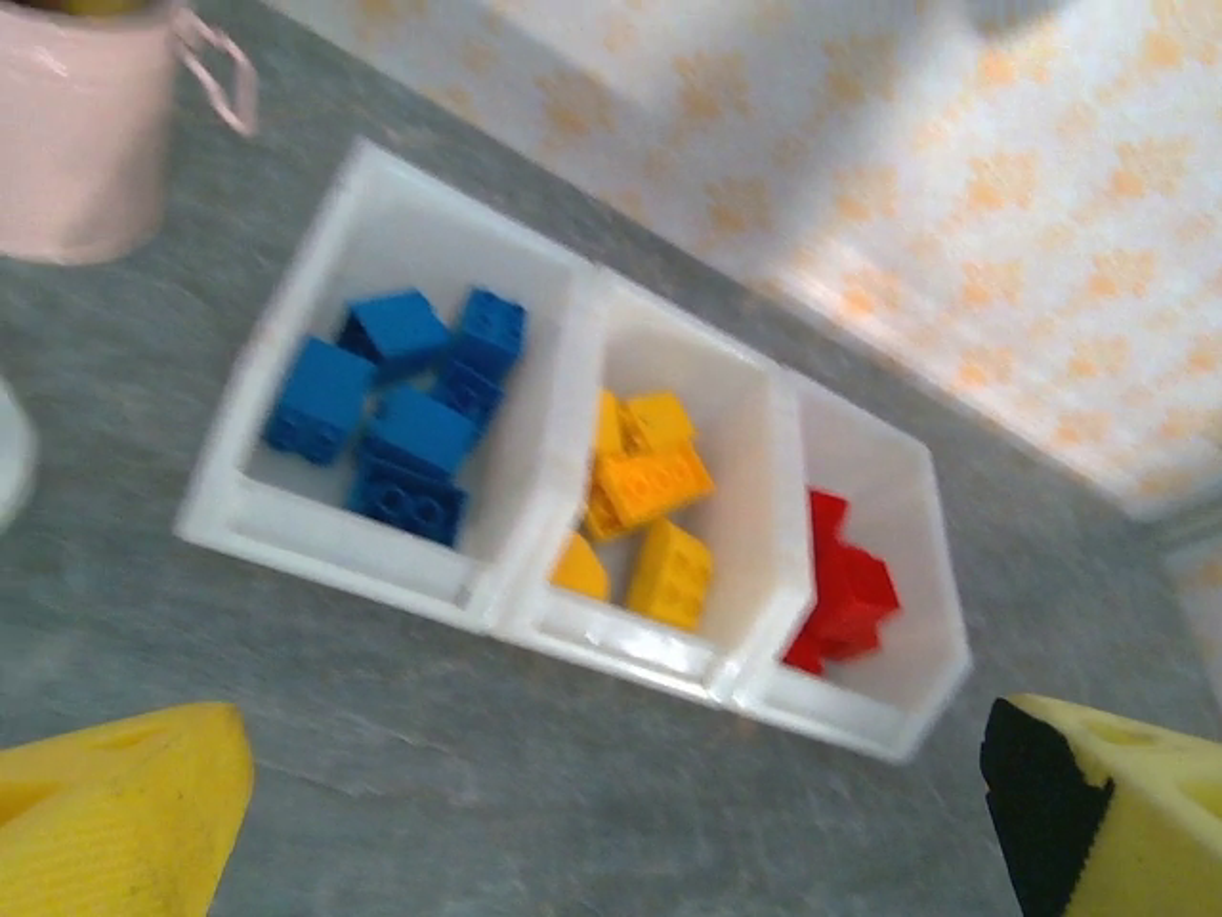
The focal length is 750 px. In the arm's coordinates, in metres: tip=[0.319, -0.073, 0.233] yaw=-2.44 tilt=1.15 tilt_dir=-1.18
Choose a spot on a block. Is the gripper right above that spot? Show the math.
Block: pixel (319, 405)
Where the gripper would land: (248, 882)
Gap right in the image: about -0.023 m (measured in the arm's xy plane; from this camera angle, the point appears right of the landing spot)
Gap up in the image: about 0.168 m
Image right, in the arm's axes = (cos(yaw), sin(yaw)) = (cos(-2.44), sin(-2.44)) = (-0.764, -0.645)
Image up, in the arm's axes = (-sin(yaw), cos(yaw)) = (0.645, -0.764)
Move = gap right * image right + gap up * image up = -0.023 * (-0.764, -0.645) + 0.168 * (0.645, -0.764) = (0.126, -0.114) m
New position = tip + move = (0.319, -0.073) + (0.126, -0.114) = (0.445, -0.187) m
Length of the move = sqrt(0.126^2 + (-0.114)^2) = 0.170 m
Lined up (within 0.02 m)? 0.170 >= 0.02, so no
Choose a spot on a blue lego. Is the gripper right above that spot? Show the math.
Blue lego: pixel (396, 329)
Where the gripper would land: (248, 882)
Gap right in the image: about 0.001 m
Gap up in the image: about 0.222 m
Image right, in the arm's axes = (cos(yaw), sin(yaw)) = (cos(-2.44), sin(-2.44)) = (-0.764, -0.645)
Image up, in the arm's axes = (-sin(yaw), cos(yaw)) = (0.645, -0.764)
Move = gap right * image right + gap up * image up = 0.001 * (-0.764, -0.645) + 0.222 * (0.645, -0.764) = (0.142, -0.170) m
New position = tip + move = (0.319, -0.073) + (0.142, -0.170) = (0.461, -0.243) m
Length of the move = sqrt(0.142^2 + (-0.170)^2) = 0.222 m
Lined up (within 0.02 m)? 0.222 >= 0.02, so no
